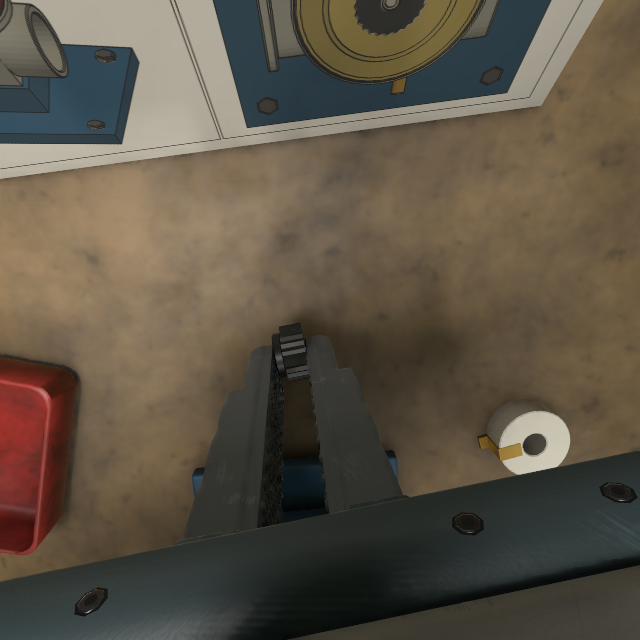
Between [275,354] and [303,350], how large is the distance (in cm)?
1.3

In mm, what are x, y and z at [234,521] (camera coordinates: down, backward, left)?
(43, -92, 18)

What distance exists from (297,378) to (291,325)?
0.024 m

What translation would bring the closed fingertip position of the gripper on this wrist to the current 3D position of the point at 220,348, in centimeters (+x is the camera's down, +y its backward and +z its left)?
(-0.5, -3.7, 4.4)

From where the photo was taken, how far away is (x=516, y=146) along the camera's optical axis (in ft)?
0.744

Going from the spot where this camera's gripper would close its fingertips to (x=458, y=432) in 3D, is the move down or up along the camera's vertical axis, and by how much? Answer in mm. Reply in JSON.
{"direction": "down", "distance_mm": 47}

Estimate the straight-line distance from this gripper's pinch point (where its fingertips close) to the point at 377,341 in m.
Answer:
0.061

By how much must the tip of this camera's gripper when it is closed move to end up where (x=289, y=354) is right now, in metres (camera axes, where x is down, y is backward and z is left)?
(-0.006, 0.018, 0.001)

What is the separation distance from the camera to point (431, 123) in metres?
0.223

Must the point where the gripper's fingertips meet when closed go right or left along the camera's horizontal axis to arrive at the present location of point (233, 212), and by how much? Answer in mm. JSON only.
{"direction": "left", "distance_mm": 33}

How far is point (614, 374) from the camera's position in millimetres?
257

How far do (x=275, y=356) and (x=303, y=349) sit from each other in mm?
13

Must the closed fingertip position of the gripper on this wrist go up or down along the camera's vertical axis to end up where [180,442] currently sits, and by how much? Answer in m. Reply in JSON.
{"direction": "down", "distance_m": 0.051}

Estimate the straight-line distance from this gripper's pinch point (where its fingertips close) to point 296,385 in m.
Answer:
0.047

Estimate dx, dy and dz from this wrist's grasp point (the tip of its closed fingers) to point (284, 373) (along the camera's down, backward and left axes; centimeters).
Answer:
(0.3, 1.3, 0.3)

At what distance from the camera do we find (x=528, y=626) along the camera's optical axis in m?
0.050

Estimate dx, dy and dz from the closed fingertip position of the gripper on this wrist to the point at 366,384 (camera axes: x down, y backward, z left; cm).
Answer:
(1.6, -4.6, -3.9)

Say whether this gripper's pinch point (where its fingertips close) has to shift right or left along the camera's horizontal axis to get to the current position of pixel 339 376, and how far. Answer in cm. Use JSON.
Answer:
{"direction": "right", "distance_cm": 1.9}

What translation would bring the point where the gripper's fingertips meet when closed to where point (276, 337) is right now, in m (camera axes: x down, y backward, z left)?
(-0.013, 0.013, 0.007)

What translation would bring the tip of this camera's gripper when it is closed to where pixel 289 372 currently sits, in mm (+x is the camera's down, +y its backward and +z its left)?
(2, 17, 1)
